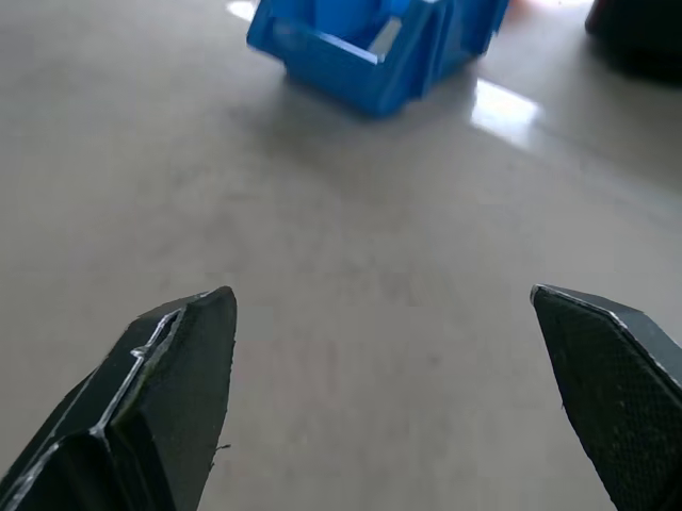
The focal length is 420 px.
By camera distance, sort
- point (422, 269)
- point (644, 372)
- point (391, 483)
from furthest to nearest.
point (422, 269) > point (391, 483) > point (644, 372)

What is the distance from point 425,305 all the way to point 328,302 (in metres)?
0.041

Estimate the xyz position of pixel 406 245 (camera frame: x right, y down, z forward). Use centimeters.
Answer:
(3.4, -0.5, 20.1)

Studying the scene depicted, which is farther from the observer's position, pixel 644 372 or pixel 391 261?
pixel 391 261

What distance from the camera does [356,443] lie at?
0.143 m

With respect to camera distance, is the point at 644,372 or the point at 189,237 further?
the point at 189,237

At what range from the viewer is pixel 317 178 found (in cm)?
22.9

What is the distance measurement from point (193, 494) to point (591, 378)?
0.074 m

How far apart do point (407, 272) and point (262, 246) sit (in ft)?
0.224

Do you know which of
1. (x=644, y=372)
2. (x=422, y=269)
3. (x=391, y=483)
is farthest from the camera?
(x=422, y=269)

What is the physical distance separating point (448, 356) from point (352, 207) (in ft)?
0.296

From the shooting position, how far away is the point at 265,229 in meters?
0.205

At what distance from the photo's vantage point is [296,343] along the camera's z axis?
16.7 centimetres

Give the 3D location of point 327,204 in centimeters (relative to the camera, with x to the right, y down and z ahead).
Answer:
(-0.4, -2.6, 21.7)

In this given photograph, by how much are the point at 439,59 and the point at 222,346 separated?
0.245m

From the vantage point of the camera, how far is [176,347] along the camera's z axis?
0.068m

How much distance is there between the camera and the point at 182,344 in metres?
0.070

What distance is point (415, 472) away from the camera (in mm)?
138

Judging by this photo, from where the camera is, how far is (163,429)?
0.063 m

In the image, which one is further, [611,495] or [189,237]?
[189,237]

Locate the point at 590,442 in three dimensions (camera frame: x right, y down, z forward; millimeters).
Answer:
(48, 35, 78)

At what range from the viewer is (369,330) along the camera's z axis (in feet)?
0.562

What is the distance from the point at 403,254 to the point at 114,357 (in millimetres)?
148
